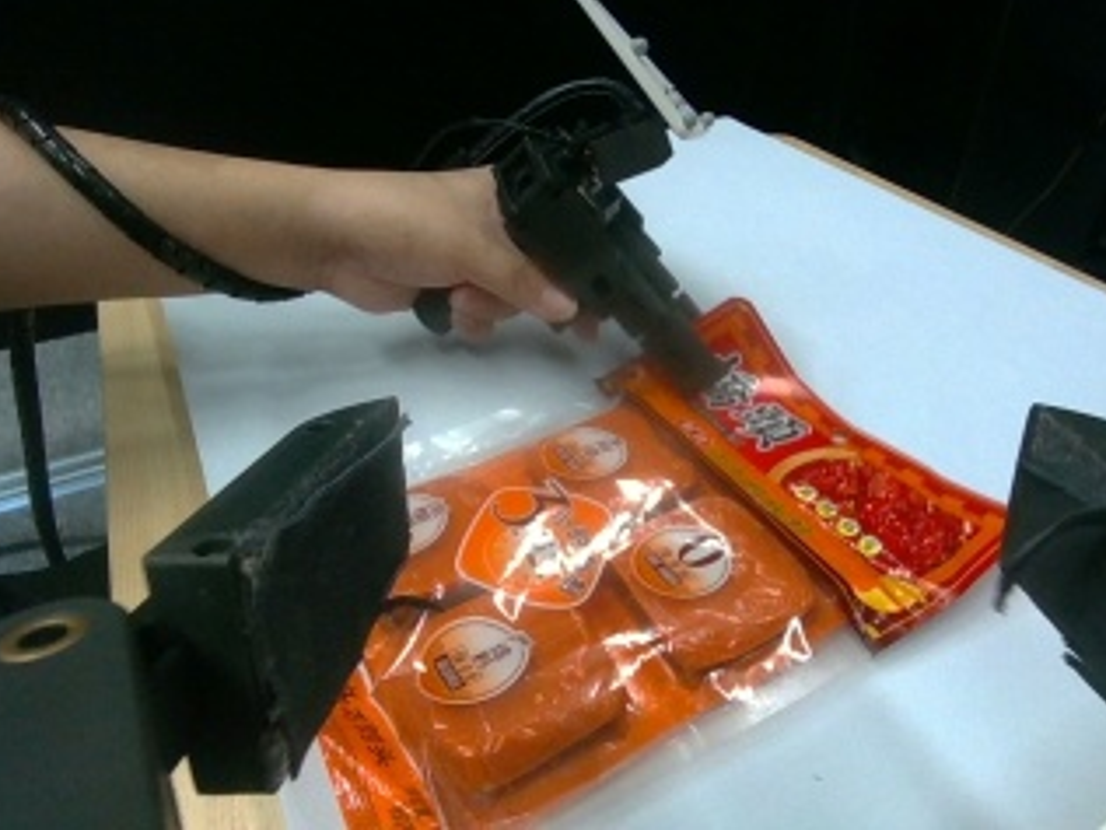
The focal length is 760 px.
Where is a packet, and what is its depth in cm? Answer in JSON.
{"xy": [649, 558], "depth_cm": 28.9}
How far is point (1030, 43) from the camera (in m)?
1.330
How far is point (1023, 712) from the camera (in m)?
0.250
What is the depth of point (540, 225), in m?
0.319
